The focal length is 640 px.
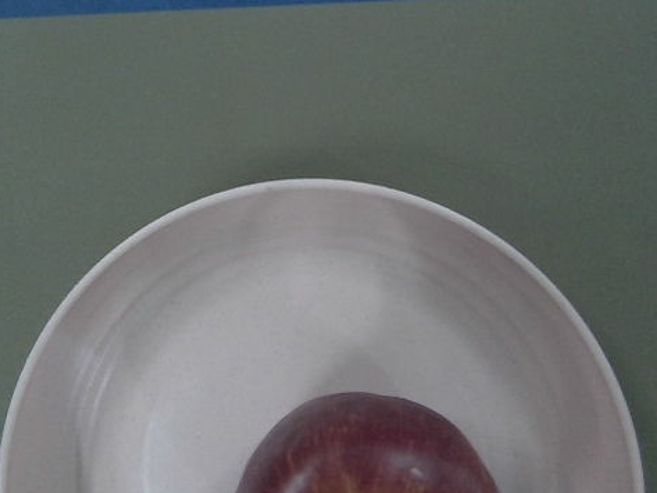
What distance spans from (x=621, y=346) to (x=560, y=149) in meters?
0.07

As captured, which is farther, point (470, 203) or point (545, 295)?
point (470, 203)

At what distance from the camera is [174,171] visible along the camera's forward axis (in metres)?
0.23

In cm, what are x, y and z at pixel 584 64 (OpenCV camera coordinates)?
(8.9, -6.4, 23.0)

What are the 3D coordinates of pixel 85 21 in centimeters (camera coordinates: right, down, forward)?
(-8.9, -8.3, 22.9)

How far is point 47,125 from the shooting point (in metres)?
0.23

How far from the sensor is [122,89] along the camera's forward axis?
229 mm

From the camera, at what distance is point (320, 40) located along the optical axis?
0.753 feet

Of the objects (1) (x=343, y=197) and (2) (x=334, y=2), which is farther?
(2) (x=334, y=2)

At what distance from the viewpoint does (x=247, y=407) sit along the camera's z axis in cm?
22.3

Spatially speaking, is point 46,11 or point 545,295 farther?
point 46,11

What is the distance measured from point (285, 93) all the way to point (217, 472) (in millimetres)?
135

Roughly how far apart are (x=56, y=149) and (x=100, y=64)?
0.04m

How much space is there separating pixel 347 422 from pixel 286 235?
7.2 cm

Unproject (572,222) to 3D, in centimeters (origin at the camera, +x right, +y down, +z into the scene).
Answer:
(8.4, -0.8, 23.0)

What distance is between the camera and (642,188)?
0.23 meters

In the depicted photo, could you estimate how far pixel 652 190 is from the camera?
0.23m

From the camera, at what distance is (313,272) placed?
223 mm

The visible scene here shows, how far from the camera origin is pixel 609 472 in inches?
8.20

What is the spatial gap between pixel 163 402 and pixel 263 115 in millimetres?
107

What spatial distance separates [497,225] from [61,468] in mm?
172
